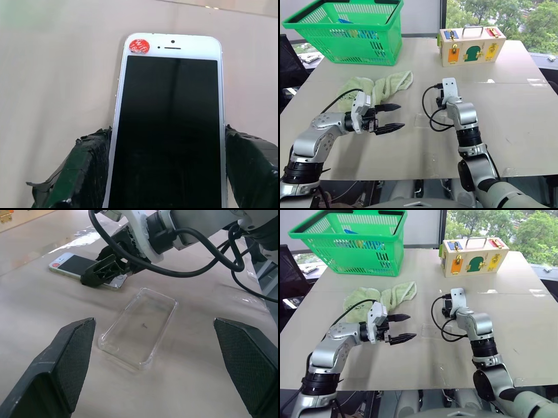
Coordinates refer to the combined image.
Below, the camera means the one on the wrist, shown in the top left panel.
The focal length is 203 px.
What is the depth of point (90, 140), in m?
0.08
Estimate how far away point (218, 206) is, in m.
0.09
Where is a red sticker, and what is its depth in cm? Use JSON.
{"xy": [138, 45], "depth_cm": 11.7}
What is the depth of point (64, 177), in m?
0.06
